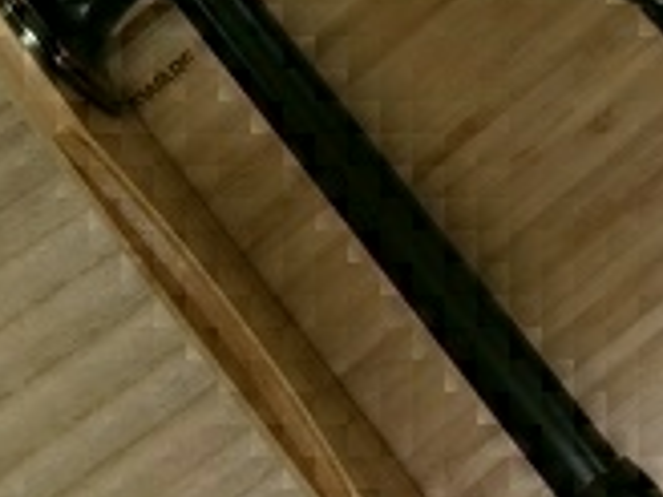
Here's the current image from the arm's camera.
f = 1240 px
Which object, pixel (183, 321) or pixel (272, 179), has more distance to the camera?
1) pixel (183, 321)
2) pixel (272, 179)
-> 2)
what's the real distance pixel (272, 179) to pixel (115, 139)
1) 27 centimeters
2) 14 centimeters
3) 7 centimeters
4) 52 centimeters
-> 3)
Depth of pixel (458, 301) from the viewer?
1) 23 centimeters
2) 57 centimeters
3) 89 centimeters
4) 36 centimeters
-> 4)
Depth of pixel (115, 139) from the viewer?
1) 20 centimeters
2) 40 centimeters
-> 2)
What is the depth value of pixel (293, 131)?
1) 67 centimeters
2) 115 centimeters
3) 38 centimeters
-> 3)
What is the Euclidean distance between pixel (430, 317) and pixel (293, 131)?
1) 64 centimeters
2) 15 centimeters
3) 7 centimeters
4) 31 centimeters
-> 3)
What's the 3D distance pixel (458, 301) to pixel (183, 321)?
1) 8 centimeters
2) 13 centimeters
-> 1)
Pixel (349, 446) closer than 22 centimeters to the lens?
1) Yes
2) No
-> 2)
